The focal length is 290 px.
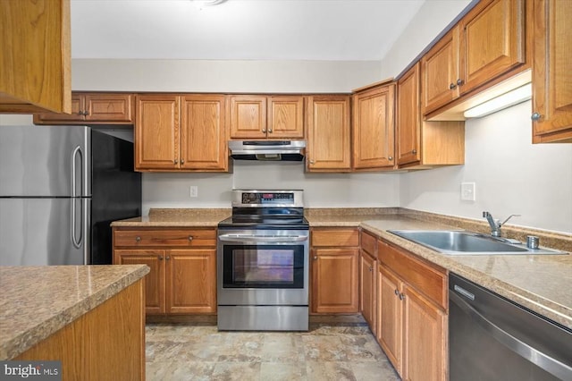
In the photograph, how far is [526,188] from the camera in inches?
58.7

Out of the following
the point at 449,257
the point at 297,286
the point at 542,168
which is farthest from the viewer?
the point at 297,286

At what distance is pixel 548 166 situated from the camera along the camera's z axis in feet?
4.48

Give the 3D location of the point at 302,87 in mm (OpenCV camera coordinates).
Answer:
(159, -996, 2762)

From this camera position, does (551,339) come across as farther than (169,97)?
No

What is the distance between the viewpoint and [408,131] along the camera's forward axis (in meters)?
2.16

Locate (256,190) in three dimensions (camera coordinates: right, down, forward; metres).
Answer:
(-0.30, 0.00, 2.83)

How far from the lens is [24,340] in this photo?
1.65ft

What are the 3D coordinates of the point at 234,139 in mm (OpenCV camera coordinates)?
(-488, -479, 2717)

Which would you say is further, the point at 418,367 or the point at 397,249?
the point at 397,249

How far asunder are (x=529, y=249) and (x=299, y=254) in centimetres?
148

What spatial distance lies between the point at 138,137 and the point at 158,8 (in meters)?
1.12

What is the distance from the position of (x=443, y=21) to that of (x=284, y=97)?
4.70 feet

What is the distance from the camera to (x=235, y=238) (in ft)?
7.69

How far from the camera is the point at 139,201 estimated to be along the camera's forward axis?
295 cm

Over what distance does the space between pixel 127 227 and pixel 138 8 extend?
65.8 inches

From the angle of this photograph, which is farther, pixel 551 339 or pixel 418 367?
pixel 418 367

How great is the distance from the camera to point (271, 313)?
7.71 ft

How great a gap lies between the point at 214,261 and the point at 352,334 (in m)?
1.28

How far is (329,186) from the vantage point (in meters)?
3.04

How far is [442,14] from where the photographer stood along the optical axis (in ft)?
5.49

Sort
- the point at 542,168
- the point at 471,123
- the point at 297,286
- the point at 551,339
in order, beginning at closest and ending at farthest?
the point at 551,339 → the point at 542,168 → the point at 471,123 → the point at 297,286

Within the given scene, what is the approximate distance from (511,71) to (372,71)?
178cm
